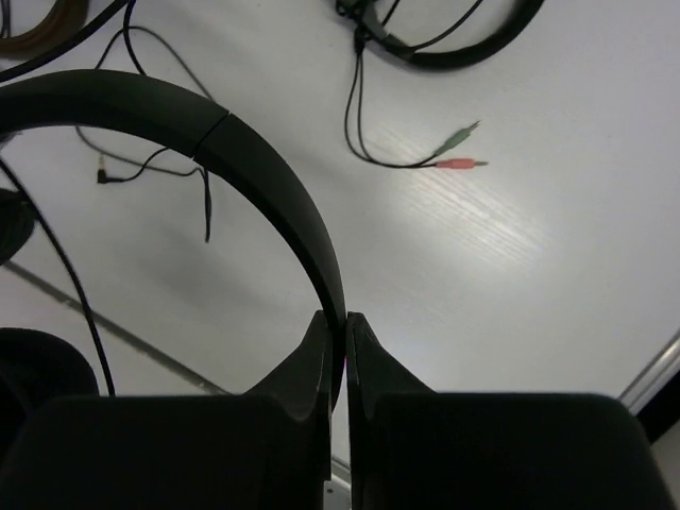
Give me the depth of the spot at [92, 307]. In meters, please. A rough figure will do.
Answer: 0.43 meters.
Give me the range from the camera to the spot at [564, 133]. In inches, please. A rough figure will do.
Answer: 14 inches.
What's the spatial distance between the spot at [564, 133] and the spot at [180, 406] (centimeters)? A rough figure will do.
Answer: 41 centimeters.
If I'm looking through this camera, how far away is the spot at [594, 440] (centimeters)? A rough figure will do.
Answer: 3 centimeters.
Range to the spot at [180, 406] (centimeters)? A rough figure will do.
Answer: 3 centimeters.
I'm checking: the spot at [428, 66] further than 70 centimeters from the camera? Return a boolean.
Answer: False
